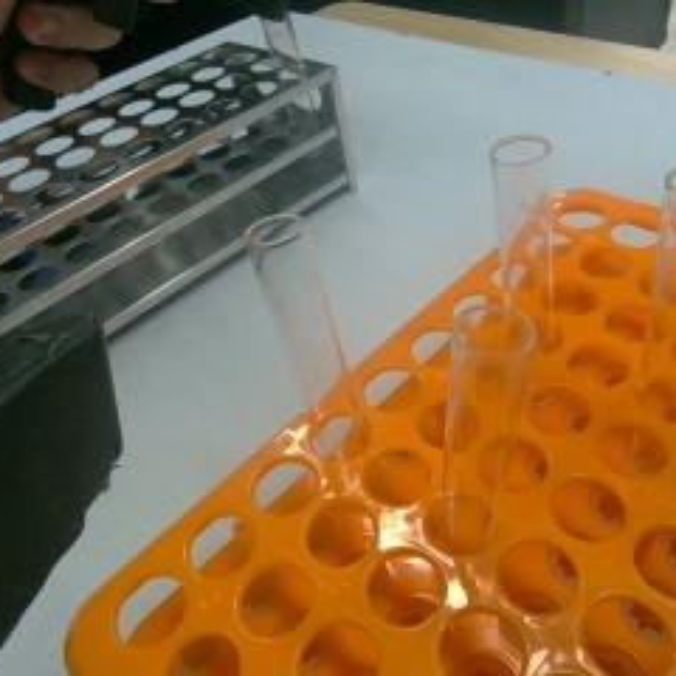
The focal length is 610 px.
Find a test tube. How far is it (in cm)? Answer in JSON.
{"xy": [468, 502], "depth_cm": 13.9}
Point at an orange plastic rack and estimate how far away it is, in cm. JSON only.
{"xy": [294, 581], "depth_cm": 15.4}
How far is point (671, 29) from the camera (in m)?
2.08
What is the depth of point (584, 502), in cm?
16.0
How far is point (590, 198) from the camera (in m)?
0.25
